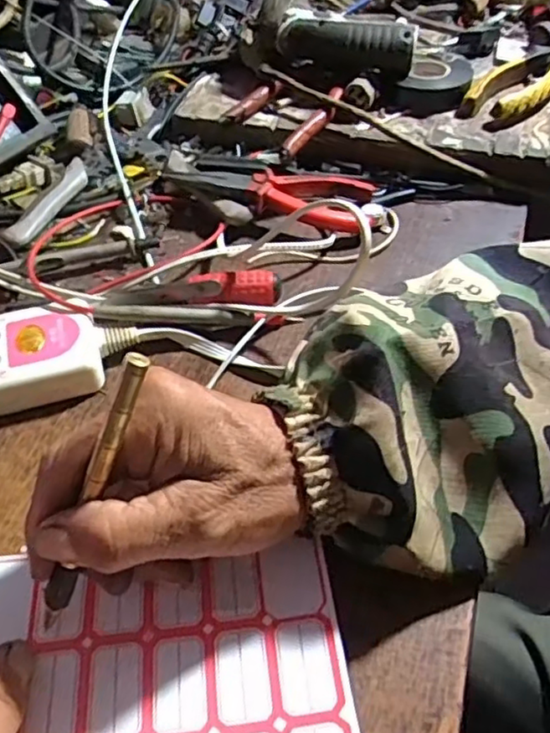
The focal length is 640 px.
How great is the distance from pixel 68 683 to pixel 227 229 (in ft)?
0.97

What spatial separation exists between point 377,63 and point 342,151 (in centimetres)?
8.1

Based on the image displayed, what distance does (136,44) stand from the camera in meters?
0.63

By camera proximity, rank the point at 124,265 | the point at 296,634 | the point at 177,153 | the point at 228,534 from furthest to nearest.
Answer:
the point at 177,153, the point at 124,265, the point at 296,634, the point at 228,534

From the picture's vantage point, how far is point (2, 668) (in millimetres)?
236

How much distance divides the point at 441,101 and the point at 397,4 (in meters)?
0.19

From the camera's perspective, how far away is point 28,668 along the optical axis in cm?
24.7

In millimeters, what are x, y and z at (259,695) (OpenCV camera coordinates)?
(-6, 123, 249)

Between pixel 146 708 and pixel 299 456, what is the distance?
0.11 meters

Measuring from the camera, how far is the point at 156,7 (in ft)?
2.12

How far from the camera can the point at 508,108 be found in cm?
47.9

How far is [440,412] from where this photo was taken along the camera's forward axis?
279 millimetres

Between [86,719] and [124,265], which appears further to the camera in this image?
[124,265]

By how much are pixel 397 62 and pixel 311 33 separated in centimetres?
7.2

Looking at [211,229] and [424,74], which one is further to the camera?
[424,74]

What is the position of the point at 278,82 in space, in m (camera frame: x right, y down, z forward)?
(0.003, -0.228, 0.506)

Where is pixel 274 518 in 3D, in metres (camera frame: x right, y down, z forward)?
(0.000, 0.057, 0.248)

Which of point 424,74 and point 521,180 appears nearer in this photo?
point 521,180

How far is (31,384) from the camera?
338 mm

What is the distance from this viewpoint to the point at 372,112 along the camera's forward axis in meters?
0.50

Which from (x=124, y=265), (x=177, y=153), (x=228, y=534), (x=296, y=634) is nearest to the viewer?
(x=228, y=534)

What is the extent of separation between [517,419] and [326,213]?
213 mm

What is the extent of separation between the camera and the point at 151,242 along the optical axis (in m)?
0.43
